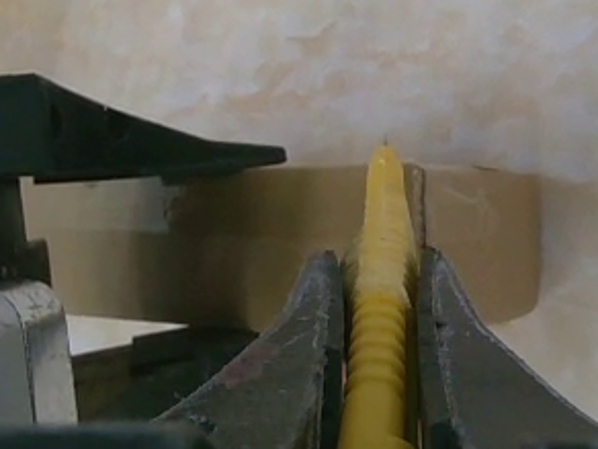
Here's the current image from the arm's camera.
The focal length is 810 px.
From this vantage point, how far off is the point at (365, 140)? around 35.1 cm
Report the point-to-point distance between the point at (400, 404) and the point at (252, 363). around 1.9 cm
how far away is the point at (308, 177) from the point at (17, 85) around 9.2 cm
